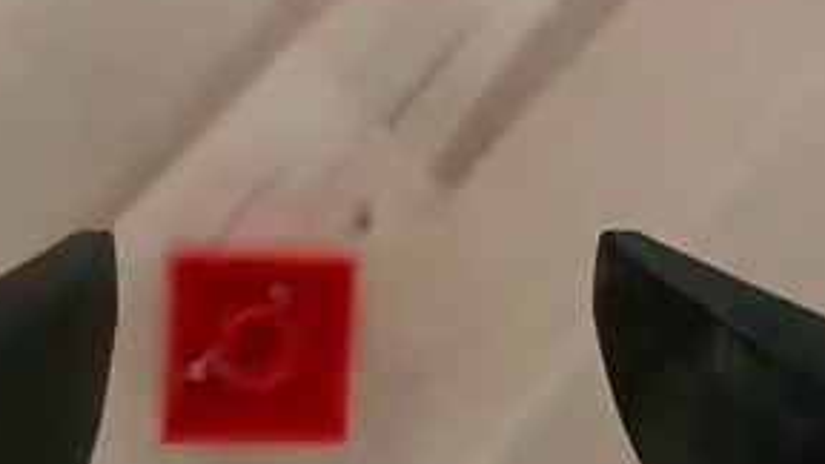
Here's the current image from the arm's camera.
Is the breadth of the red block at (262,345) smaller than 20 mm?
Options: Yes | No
No
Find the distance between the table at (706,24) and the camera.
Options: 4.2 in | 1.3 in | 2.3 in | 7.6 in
7.6 in
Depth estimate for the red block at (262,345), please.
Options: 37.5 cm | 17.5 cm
17.5 cm
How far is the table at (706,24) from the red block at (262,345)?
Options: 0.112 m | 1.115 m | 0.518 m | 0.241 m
0.112 m
